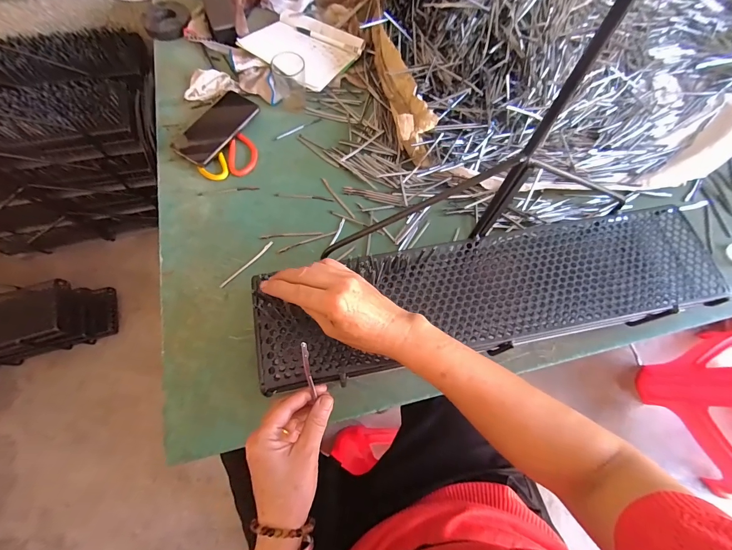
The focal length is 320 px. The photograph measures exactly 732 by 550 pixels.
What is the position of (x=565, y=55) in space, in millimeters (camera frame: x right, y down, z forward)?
(350, -384, 569)

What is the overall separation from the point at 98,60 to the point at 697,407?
1889 mm

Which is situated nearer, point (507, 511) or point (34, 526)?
point (507, 511)

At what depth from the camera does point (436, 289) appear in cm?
42.0

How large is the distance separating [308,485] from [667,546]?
0.254 m

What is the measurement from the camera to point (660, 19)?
2.430ft

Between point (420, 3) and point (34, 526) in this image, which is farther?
point (34, 526)

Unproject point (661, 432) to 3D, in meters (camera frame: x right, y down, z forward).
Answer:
(0.920, 0.489, 1.011)

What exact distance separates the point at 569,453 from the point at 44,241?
4.873ft

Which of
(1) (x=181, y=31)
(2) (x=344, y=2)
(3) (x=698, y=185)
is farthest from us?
(2) (x=344, y=2)

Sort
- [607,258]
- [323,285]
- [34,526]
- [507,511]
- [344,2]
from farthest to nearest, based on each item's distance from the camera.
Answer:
1. [34,526]
2. [344,2]
3. [607,258]
4. [507,511]
5. [323,285]

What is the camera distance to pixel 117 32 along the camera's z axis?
2.746 feet

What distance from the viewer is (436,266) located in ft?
1.419

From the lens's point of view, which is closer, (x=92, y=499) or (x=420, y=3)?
(x=420, y=3)

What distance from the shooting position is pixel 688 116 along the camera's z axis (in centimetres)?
65.2

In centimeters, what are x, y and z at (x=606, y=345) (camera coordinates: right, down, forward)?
(35.3, 10.4, 47.9)

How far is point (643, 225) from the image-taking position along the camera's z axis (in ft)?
1.512

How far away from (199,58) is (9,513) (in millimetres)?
1340

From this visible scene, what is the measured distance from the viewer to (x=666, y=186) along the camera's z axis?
0.578 m

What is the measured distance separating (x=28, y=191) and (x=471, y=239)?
3.814ft

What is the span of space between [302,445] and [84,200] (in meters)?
1.111

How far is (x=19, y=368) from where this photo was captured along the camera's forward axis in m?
1.026

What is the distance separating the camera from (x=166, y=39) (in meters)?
0.676
